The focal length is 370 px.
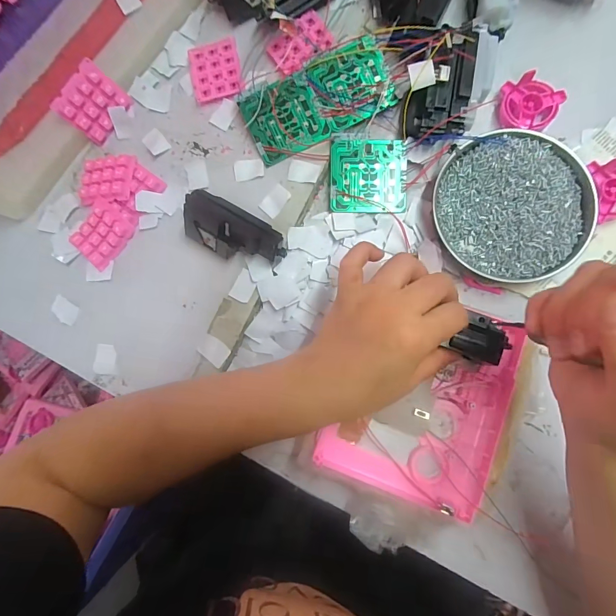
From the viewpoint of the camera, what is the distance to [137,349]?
14.11 inches

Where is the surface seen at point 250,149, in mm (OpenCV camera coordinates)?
(-57, -159, 364)

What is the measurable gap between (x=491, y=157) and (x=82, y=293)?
0.415 meters

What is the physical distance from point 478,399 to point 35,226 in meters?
0.464

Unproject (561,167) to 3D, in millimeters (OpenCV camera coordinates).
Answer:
(226, -125, 326)

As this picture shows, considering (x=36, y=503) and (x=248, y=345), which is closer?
(x=36, y=503)

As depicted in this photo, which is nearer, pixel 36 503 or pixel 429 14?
pixel 36 503

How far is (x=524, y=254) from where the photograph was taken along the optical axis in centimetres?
32.5

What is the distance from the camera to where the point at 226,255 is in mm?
341

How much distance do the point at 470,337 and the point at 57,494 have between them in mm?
310

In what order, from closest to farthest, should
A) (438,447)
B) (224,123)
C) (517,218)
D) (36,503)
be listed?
(36,503) < (438,447) < (517,218) < (224,123)

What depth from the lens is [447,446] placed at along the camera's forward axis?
0.978ft

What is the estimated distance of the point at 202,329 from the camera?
35.0cm

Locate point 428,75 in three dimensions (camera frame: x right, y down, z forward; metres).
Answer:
(0.105, -0.204, 0.320)

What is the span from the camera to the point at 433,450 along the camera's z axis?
0.299 metres

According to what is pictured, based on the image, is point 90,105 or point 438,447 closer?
point 438,447

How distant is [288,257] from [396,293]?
129mm

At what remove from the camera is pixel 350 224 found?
352 millimetres

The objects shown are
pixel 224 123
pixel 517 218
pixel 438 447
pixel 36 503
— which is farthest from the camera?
pixel 224 123

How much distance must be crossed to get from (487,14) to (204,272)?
13.84 inches

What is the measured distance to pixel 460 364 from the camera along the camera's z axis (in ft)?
1.026

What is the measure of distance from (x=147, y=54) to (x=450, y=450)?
48.1cm

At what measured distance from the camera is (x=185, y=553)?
0.397 meters
